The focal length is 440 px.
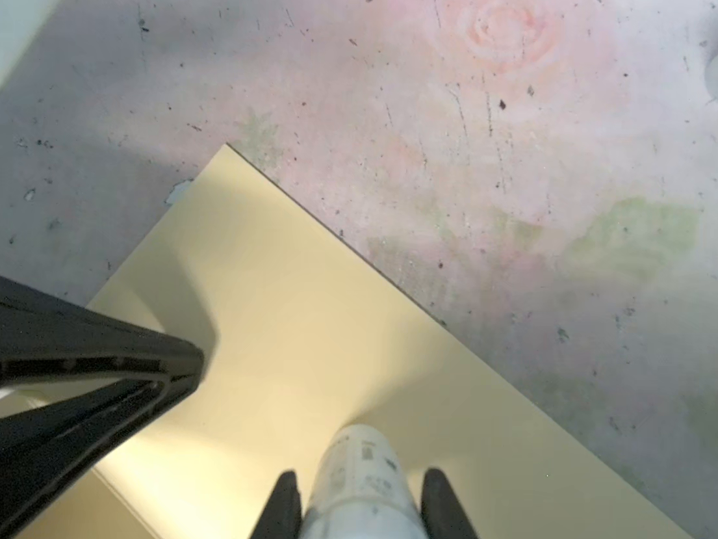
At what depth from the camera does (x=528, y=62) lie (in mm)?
172

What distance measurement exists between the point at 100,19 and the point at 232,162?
0.282ft

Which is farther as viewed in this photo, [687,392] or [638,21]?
[638,21]

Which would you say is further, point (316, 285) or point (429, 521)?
point (316, 285)

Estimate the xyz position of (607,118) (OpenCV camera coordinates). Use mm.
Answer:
(96, -55, 168)

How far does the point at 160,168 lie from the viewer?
16.8 centimetres

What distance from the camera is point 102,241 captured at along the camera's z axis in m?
0.165

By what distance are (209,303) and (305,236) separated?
4.1cm

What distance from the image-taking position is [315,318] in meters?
0.158

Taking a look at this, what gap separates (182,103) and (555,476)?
0.186 metres

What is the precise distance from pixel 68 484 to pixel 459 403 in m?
0.117

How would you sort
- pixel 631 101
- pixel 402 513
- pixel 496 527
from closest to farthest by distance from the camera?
pixel 402 513, pixel 496 527, pixel 631 101

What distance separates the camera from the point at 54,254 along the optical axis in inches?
6.48

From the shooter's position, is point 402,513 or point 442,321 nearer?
point 402,513

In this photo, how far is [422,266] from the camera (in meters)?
0.161

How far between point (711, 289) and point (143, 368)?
191mm

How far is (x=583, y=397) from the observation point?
0.153m

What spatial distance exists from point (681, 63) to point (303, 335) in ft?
0.581

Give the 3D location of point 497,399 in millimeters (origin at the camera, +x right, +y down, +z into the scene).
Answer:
(47, 41, 153)

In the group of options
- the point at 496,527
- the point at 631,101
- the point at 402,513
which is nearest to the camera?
the point at 402,513

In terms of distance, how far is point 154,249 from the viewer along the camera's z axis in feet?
0.535

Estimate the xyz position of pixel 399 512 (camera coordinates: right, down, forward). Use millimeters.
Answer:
(7, 38, 77)

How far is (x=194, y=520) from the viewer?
150 millimetres
